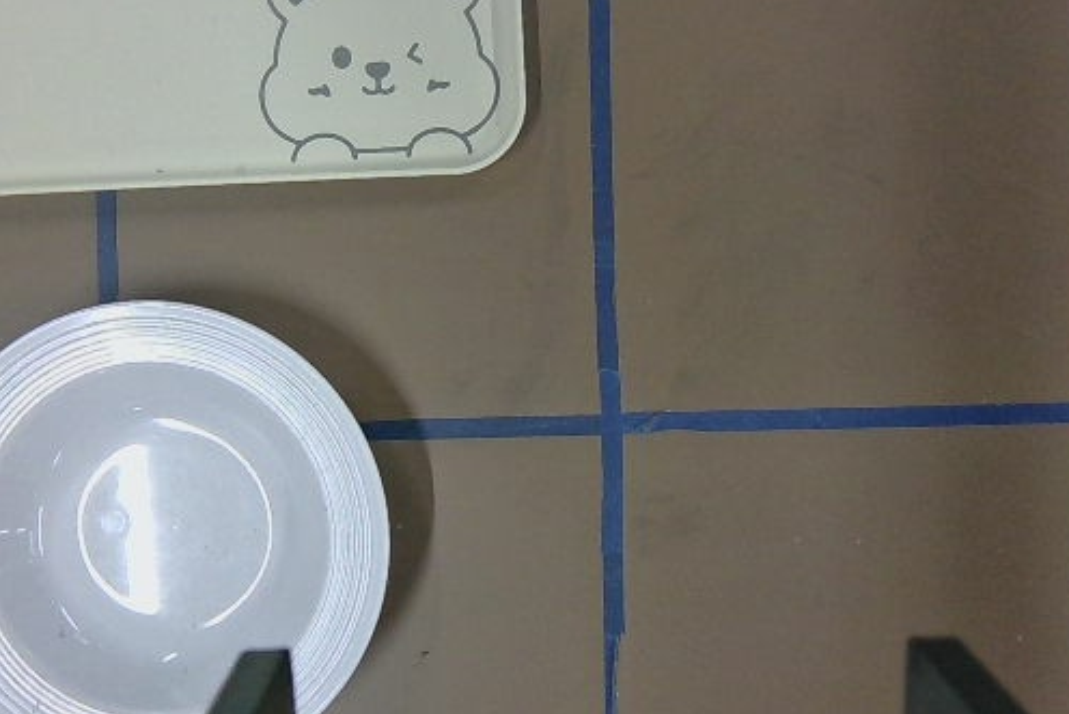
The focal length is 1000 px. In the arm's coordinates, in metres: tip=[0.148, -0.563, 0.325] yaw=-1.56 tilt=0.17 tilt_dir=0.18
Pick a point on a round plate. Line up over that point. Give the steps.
Round plate: at (154, 503)
Going straight down, the gripper lands at: (568, 460)
Error right in the picture ~ -0.200 m
Error up in the picture ~ -0.017 m
Picture right, in the arm's axes = (cos(yaw), sin(yaw)) = (cos(-1.56), sin(-1.56)) = (0.011, -1.000)
Picture up, in the arm's axes = (-sin(yaw), cos(yaw)) = (1.000, 0.011)
Move = error right * picture right + error up * picture up = -0.200 * (0.011, -1.000) + (-0.017) * (1.000, 0.011) = (-0.019, 0.200) m
Target = tip + move = (0.148, -0.563) + (-0.019, 0.200) = (0.129, -0.363) m
Length of the move = sqrt((-0.019)**2 + 0.200**2) = 0.201 m
Lined up already (within 0.02 m)? 0.201 >= 0.02, so no
